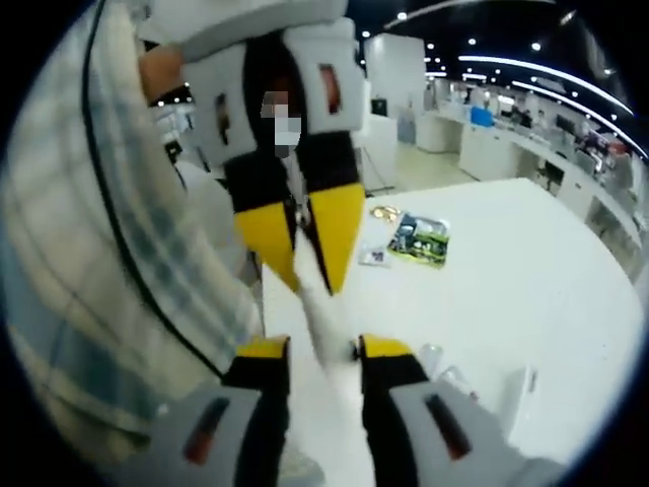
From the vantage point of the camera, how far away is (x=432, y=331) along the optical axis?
0.249 meters

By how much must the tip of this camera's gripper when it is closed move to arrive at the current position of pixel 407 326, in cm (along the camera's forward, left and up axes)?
(13.6, -10.4, -6.2)

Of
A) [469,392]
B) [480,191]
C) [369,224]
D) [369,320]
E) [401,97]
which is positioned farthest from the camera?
[401,97]

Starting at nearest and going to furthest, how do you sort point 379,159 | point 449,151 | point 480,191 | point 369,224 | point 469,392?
point 469,392, point 369,224, point 480,191, point 379,159, point 449,151

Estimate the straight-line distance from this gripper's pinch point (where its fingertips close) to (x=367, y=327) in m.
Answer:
0.165

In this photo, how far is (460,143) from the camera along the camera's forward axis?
111.28 inches

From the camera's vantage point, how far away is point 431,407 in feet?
0.143

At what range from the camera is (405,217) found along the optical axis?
46.2 centimetres

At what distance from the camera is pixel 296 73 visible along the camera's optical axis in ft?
0.218

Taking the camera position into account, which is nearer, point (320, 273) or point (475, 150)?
point (320, 273)

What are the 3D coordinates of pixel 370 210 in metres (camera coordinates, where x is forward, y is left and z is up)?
(0.503, -0.111, 0.076)

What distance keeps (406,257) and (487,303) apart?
0.572ft

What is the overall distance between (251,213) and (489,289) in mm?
381

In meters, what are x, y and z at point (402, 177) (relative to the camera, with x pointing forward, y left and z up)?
(2.325, -0.920, 0.770)

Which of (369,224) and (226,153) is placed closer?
(226,153)

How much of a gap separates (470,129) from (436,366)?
293.9 cm

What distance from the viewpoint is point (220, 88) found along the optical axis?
0.212 ft

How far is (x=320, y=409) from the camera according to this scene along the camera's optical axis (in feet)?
0.622

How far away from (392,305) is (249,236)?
267 mm

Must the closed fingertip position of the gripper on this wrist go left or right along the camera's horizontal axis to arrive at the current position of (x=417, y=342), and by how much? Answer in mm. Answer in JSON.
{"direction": "right", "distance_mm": 112}

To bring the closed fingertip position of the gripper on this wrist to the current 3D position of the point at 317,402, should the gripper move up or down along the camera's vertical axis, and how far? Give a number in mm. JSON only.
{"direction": "down", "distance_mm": 133}

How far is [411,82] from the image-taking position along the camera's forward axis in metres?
3.132

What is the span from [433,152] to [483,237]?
11.278ft

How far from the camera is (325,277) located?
9.1 centimetres

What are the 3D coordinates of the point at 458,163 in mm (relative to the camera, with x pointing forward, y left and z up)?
(2643, -2072, 1205)

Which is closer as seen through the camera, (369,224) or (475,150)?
(369,224)

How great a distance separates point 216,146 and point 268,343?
96 mm
